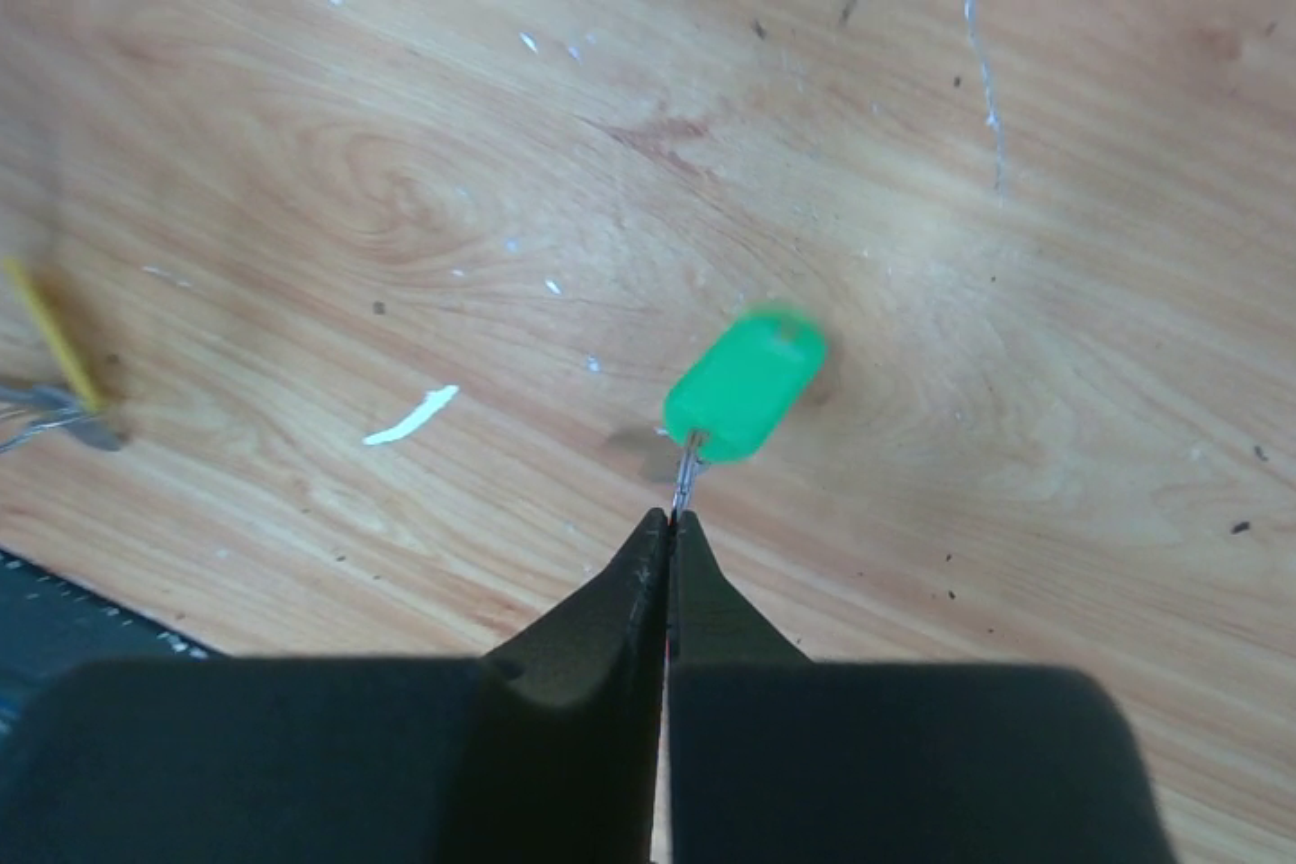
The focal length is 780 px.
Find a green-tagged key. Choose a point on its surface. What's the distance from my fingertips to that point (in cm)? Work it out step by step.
Where the fingertips would meet: at (671, 529), depth ≈ 14.9 cm
Green-tagged key: at (733, 396), depth ≈ 17.1 cm
Forward = object depth - fingertip depth = 17.1 - 14.9 = 2.2 cm
Right of the fingertips ≈ 1.3 cm
Down from the fingertips ≈ -2.6 cm
Total distance = √(forward² + right² + down²) = √(2.2² + 1.3² + (-2.6)²) = 3.6 cm
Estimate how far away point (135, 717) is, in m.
0.032
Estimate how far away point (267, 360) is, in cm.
21.2
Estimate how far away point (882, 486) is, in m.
0.191
